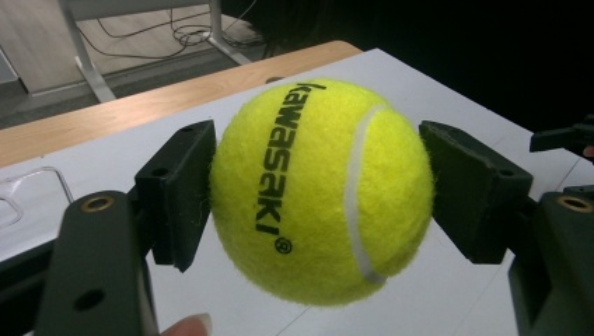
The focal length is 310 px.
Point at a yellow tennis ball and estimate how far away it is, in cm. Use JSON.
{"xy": [322, 191], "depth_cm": 7.6}
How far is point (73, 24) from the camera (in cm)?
140.1
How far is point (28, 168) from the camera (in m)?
0.315
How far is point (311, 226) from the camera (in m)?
0.077
